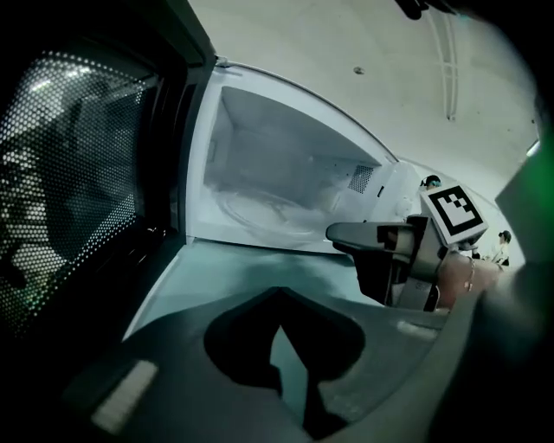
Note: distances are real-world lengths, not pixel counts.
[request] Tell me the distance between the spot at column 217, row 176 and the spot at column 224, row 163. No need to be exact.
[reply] Approximately 5 cm.
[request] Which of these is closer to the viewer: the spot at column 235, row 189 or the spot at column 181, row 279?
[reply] The spot at column 181, row 279 is in front.
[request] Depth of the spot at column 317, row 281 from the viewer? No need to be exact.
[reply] The depth is 20 cm.
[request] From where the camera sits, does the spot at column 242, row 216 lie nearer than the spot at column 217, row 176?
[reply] Yes.
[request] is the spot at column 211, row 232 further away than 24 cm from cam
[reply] No.
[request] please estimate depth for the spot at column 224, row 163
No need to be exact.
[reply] 35 cm from the camera.
